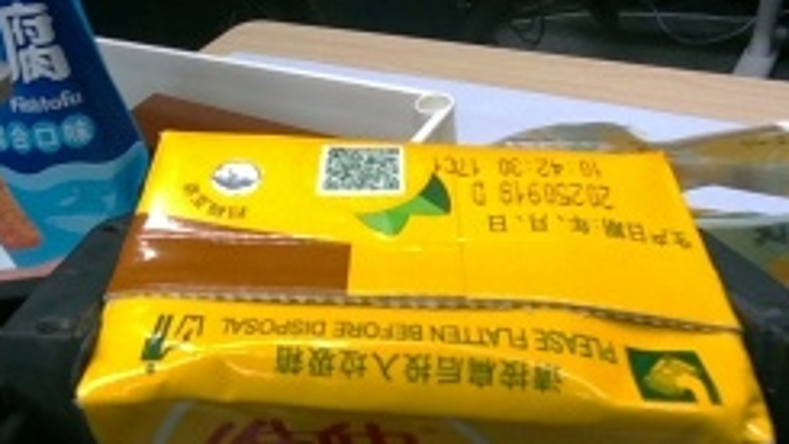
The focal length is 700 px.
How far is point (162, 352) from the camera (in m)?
0.07
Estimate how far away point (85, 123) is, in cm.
32.4
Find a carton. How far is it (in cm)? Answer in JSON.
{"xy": [407, 291], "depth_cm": 7.0}
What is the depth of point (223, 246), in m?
0.07
